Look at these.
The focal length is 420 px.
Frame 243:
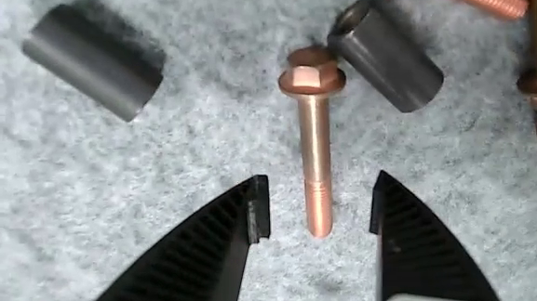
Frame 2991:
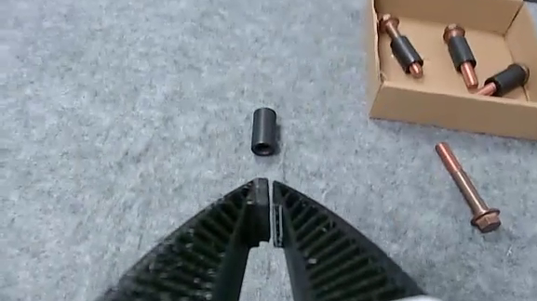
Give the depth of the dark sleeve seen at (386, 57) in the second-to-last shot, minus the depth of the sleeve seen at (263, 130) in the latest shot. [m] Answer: -0.192 m.
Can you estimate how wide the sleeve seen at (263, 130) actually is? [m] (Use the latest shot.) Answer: About 0.019 m.
